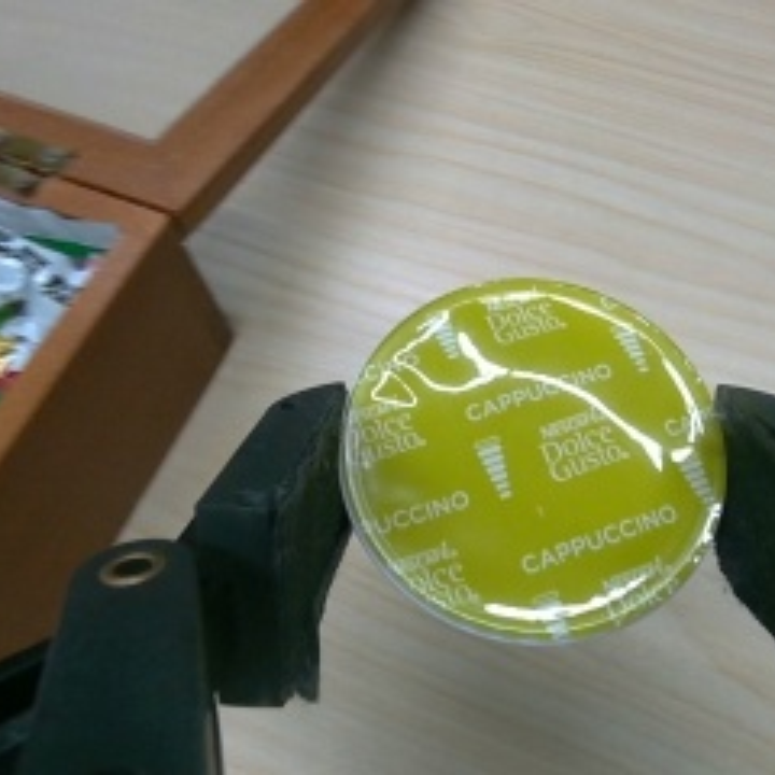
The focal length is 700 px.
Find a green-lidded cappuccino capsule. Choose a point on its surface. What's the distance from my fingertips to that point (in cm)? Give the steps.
Where the fingertips would meet: pixel (522, 428), depth ≈ 11.2 cm
Green-lidded cappuccino capsule: pixel (531, 456), depth ≈ 8.0 cm
Ahead = object depth - fingertip depth = 8.0 - 11.2 = -3.2 cm
Right of the fingertips ≈ -0.1 cm
Down from the fingertips ≈ 0.1 cm
Total distance = √(ahead² + right² + down²) = √((-3.2)² + (-0.1)² + 0.1²) = 3.2 cm
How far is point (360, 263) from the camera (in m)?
0.20
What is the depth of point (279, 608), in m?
0.07
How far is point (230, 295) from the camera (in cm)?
19.8
